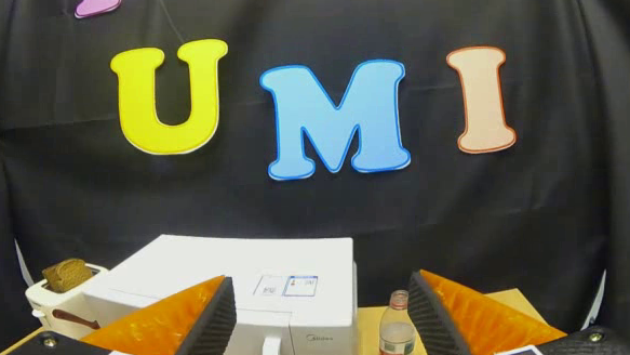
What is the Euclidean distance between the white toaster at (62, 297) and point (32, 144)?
About 53.9 centimeters, straight-line.
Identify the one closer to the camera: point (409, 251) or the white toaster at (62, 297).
The nearer one is the white toaster at (62, 297).
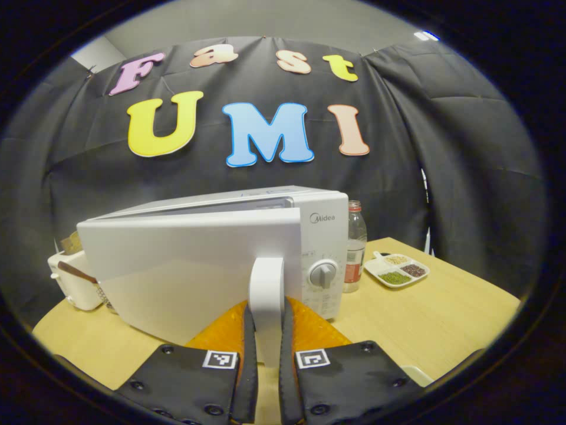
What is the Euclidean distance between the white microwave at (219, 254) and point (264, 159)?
About 62.1 centimeters, straight-line.
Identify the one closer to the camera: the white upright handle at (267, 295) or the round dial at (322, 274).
The nearer one is the white upright handle.
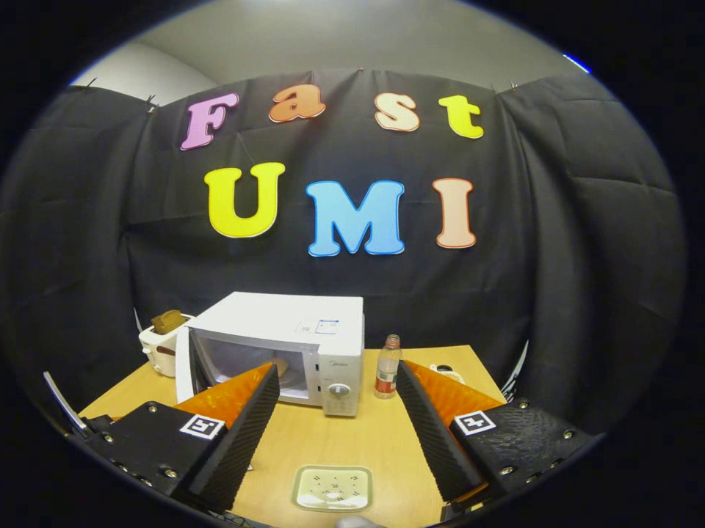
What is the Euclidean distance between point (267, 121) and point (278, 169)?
About 26.4 centimeters, straight-line.
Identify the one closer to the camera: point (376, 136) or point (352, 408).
The nearer one is point (352, 408).
